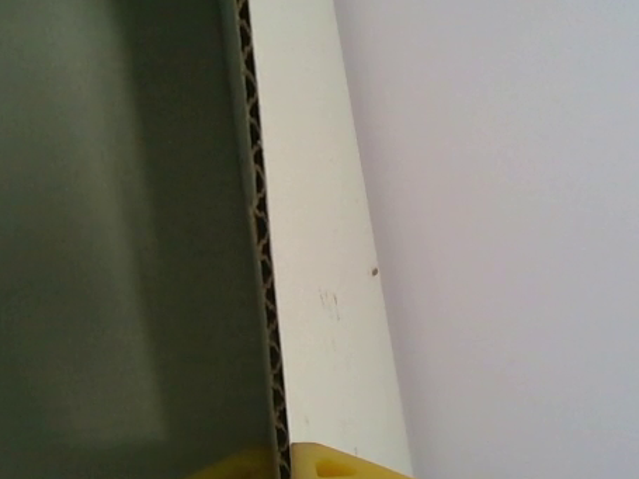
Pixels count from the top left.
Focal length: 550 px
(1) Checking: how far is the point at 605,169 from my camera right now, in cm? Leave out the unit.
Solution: 42.9
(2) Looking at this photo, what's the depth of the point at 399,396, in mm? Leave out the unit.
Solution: 574
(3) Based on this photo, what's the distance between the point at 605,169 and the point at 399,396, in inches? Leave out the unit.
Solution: 11.5
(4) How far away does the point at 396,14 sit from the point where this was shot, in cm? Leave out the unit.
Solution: 44.2
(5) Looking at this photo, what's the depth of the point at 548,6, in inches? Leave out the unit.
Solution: 16.1
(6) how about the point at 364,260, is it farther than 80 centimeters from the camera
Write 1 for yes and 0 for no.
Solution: 0
